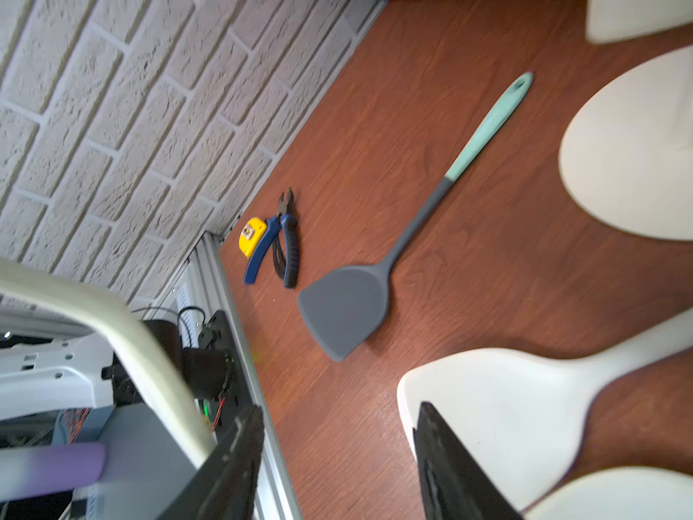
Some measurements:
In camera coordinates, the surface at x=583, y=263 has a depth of 214 mm.
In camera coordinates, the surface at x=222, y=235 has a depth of 634 mm.
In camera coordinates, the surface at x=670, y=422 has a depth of 170 mm.
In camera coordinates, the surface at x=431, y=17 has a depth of 387 mm.
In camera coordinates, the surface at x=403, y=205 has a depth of 325 mm.
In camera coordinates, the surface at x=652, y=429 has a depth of 173 mm.
